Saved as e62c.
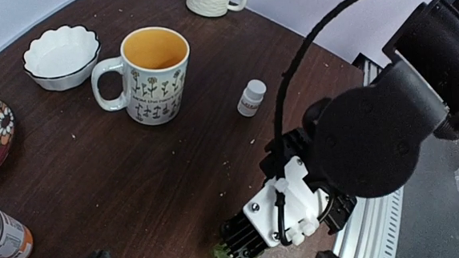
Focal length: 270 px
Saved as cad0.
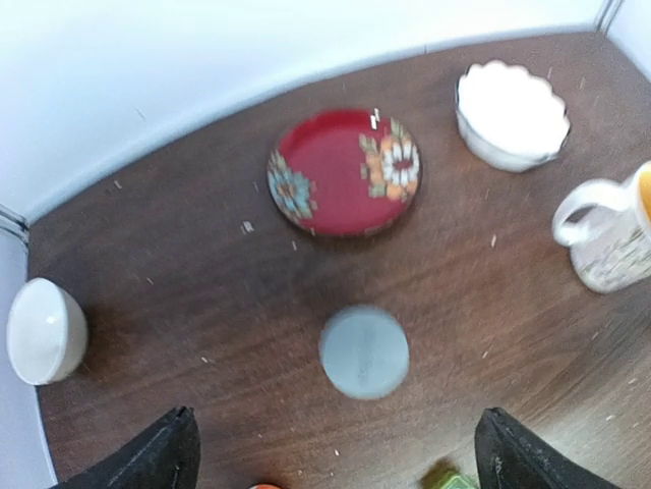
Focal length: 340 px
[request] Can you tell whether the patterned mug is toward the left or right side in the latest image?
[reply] right
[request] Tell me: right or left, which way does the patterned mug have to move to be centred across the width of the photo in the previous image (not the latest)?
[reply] right
